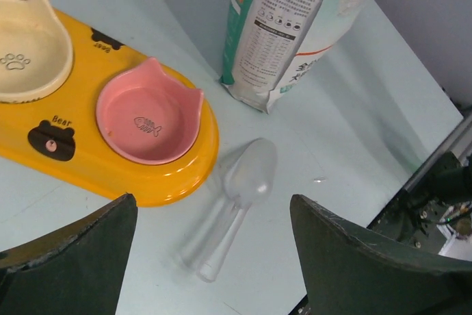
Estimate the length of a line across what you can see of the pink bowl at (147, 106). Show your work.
Physical span: about 12.8 cm
Opposite edges: (105, 84), (192, 144)
Apparent span = sqrt((192 - 105)^2 + (144 - 84)^2) = 106 px
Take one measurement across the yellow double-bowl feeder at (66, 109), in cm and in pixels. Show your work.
Physical span: about 19.0 cm
Opposite edges: (42, 171), (97, 31)
Apparent span = sqrt((97 - 42)^2 + (171 - 31)^2) = 150 px
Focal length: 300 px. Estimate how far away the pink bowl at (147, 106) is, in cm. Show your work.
Distance from the camera = focal length * physical span / apparent span = 300 * 12.8 / 106 = 36.2 cm
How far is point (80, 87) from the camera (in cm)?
35.0
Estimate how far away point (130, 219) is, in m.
0.141
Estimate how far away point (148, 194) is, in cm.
36.7
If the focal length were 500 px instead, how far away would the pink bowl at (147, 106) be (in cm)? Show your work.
Distance from the camera = focal length * physical span / apparent span = 500 * 12.8 / 106 = 60.4 cm
